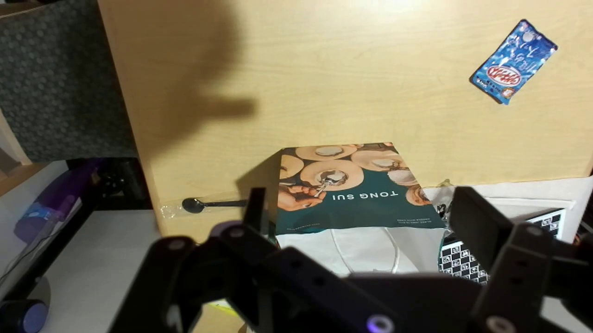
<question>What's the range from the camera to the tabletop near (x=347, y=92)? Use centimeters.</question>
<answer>approximately 60.0 centimeters</answer>
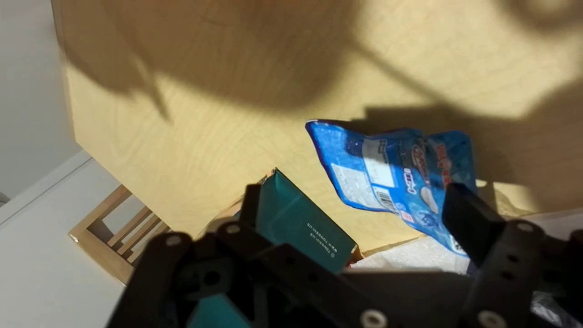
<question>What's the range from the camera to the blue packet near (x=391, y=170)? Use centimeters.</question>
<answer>approximately 20.7 centimeters</answer>
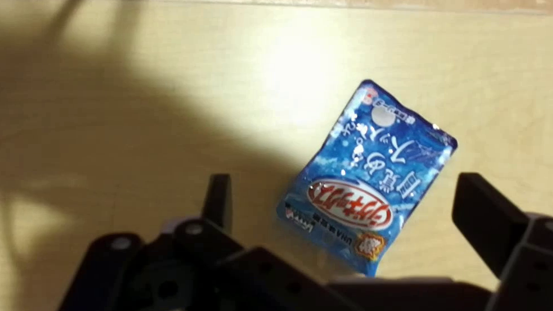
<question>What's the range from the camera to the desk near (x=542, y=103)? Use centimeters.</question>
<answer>approximately 31.9 centimeters</answer>
